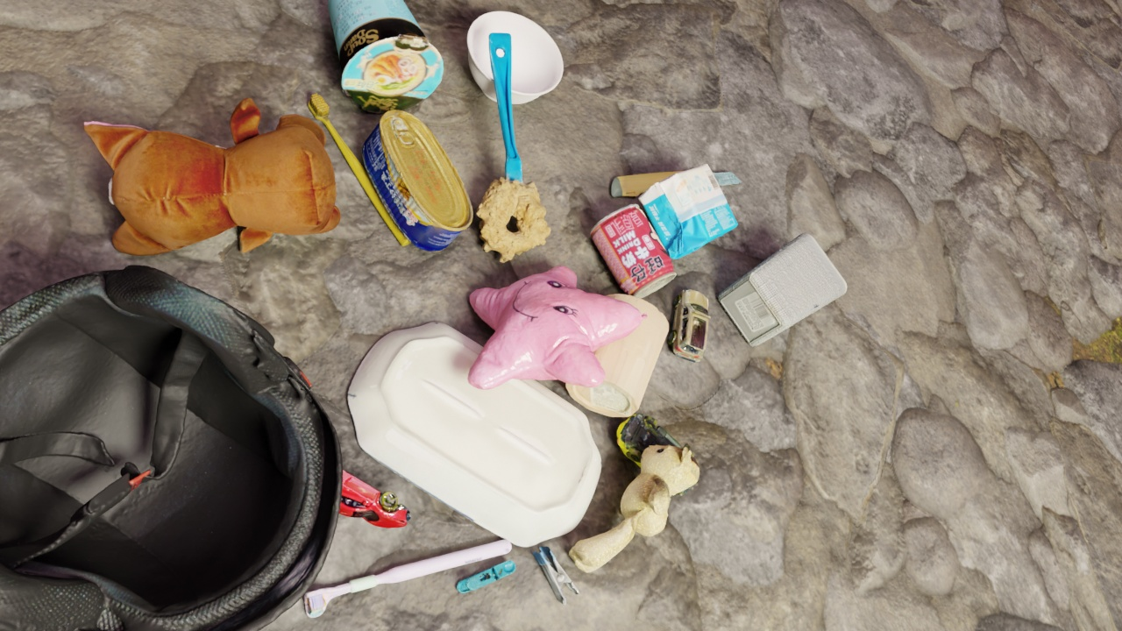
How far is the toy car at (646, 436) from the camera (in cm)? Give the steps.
Opposite edges: (616, 430), (682, 446)
True size across the view ≈ 7.2 cm
Apparent size = √((682 - 616)² + (446 - 430)²) = 68 px
Focal length ≈ 800 px
Depth = focal length × true size / apparent size = 800 × 7.2 / 68 = 84.7 cm
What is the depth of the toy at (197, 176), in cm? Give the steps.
Opposite edges: (111, 196), (331, 162)
True size across the view ≈ 20.1 cm
Apparent size = √((331 - 111)² + (196 - 162)²) = 223 px
Depth = focal length × true size / apparent size = 800 × 20.1 / 223 = 72.1 cm
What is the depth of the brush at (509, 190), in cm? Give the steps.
Opposite edges: (492, 33), (534, 247)
True size across the view ≈ 23.8 cm
Apparent size = √((534 - 492)² + (247 - 33)²) = 218 px
Depth = focal length × true size / apparent size = 800 × 23.8 / 218 = 87.3 cm
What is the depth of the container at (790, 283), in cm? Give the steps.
Opposite edges: (736, 326), (832, 261)
True size across the view ≈ 14.1 cm
Apparent size = √((832 - 736)² + (326 - 261)²) = 116 px
Depth = focal length × true size / apparent size = 800 × 14.1 / 116 = 97.2 cm
